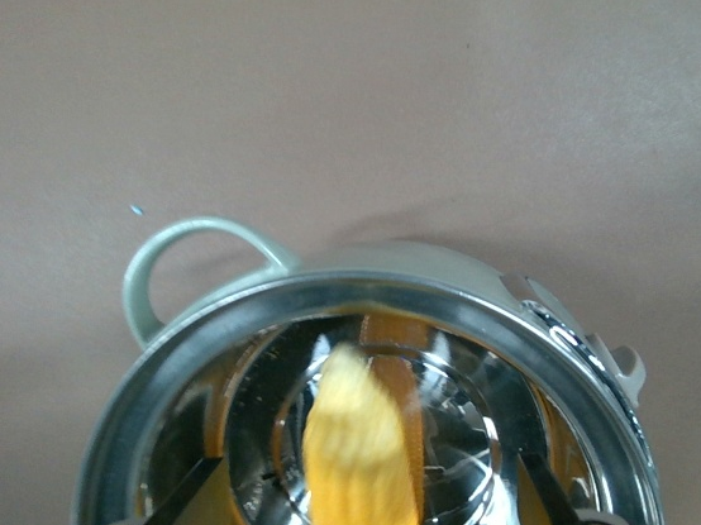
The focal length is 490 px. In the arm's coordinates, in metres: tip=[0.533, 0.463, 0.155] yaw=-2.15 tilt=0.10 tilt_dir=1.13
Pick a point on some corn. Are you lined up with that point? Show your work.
Corn: at (362, 482)
Going straight down, the gripper lands at: (386, 428)
Error right in the image: about -0.009 m
Error up in the image: about -0.019 m
Image right, in the arm's axes = (cos(yaw), sin(yaw)) = (cos(-2.15), sin(-2.15)) = (-0.547, -0.837)
Image up, in the arm's axes = (-sin(yaw), cos(yaw)) = (0.837, -0.547)
Move = error right * image right + error up * image up = -0.009 * (-0.547, -0.837) + (-0.019) * (0.837, -0.547) = (-0.011, 0.018) m
New position = tip + move = (0.533, 0.463) + (-0.011, 0.018) = (0.522, 0.481) m
Distance to move = sqrt((-0.011)^2 + 0.018^2) = 0.021 m
Lined up (within 0.02 m)? 0.021 >= 0.02, so no
